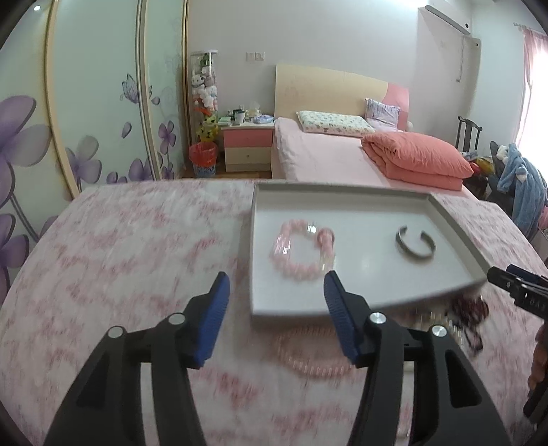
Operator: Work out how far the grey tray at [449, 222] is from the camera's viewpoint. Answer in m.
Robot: 0.282 m.
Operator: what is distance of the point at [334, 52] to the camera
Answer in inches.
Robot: 63.0 in.
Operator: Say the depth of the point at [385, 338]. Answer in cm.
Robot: 6.1 cm.
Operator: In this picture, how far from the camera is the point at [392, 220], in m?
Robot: 0.315 m.
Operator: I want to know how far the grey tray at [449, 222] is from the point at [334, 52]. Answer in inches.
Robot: 84.2 in.
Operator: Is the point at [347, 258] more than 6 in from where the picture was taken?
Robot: Yes.
